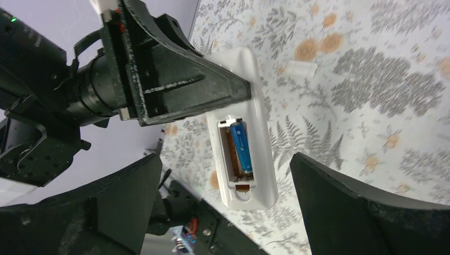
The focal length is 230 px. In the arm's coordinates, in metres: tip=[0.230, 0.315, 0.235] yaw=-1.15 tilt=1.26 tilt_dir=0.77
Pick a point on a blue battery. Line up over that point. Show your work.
Blue battery: pixel (238, 131)
Where the gripper would land: (263, 162)
Gap right in the image ≈ -0.010 m
Gap up in the image ≈ 0.023 m
Image right, in the arm's axes = (cos(yaw), sin(yaw)) = (cos(-1.15), sin(-1.15)) = (0.408, -0.913)
Image up, in the arm's axes = (-sin(yaw), cos(yaw)) = (0.913, 0.408)
Move = gap right × image right + gap up × image up = -0.010 × (0.408, -0.913) + 0.023 × (0.913, 0.408) = (0.017, 0.019) m
Goal = tip + move = (0.230, 0.315) + (0.017, 0.019) = (0.247, 0.334) m
Length of the move = √(0.017² + 0.019²) = 0.025 m
Already lined up (within 0.02 m)? 0.025 ≥ 0.02, so no
